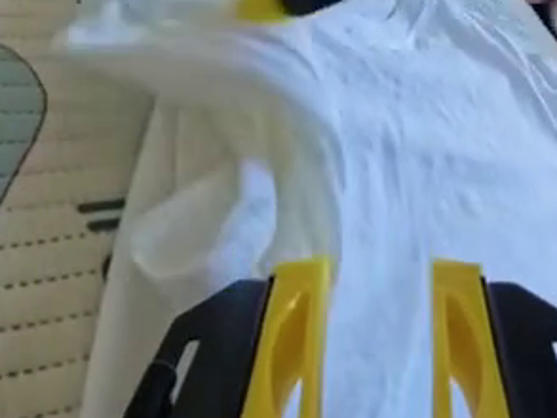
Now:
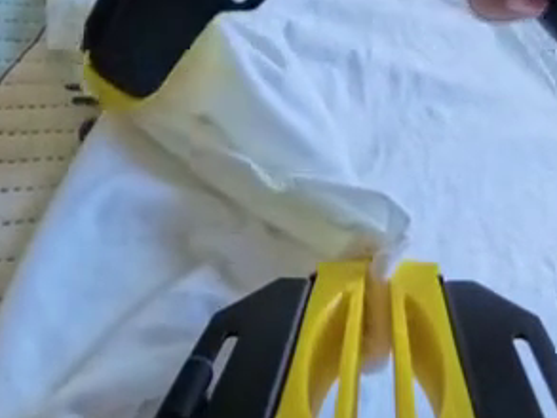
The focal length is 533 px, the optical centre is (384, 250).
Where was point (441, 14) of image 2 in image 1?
[462, 66]
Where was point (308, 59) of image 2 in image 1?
[345, 148]
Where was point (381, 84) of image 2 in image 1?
[415, 171]
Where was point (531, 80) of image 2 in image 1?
[545, 140]
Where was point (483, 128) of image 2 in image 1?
[506, 206]
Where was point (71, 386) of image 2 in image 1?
out of view
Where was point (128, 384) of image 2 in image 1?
out of view
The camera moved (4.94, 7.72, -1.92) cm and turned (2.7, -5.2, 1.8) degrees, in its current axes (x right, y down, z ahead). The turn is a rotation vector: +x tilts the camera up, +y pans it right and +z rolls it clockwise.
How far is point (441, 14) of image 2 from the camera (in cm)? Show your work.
Same point in image 1: (462, 66)
Lens distortion: too large to triangulate
Estimated depth ≈ 48.9 cm
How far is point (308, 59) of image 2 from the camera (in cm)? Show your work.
Same point in image 1: (345, 148)
Lens distortion: too large to triangulate
Estimated depth ≈ 33.5 cm
